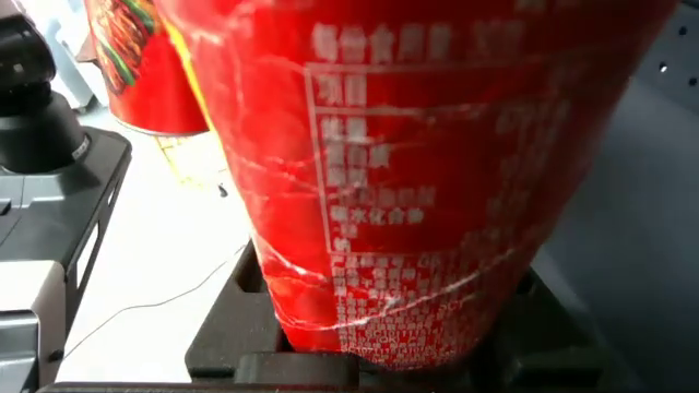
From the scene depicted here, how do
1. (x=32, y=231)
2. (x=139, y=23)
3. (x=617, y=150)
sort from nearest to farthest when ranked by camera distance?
(x=139, y=23) → (x=617, y=150) → (x=32, y=231)

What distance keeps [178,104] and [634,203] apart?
27.7cm

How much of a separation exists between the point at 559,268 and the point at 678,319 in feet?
0.18

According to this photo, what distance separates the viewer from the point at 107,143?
47.6 cm

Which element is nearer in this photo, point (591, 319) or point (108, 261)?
point (591, 319)

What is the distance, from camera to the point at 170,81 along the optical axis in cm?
17.5

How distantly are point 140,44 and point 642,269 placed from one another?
11.08 inches

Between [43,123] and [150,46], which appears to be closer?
[150,46]

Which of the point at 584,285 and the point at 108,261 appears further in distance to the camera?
the point at 108,261

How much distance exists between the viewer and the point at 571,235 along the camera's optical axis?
0.684 feet

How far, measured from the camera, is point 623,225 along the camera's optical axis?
21.0 cm

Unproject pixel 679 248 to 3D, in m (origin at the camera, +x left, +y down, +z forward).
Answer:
(-0.190, 0.031, 0.196)

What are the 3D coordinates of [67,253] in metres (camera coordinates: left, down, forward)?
(0.283, 0.062, 0.359)

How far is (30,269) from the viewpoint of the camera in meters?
0.33

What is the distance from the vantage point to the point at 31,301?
31.0 cm

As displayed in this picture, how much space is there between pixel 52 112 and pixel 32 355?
261 mm

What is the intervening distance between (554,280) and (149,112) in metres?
0.23

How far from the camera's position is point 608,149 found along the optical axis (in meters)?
0.26

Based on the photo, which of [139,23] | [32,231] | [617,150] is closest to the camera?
[139,23]

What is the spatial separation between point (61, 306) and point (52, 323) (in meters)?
0.02

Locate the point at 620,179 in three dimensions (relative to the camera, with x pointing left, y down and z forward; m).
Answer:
(-0.187, -0.009, 0.235)

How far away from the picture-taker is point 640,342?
0.541 ft

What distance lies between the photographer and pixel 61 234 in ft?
1.22
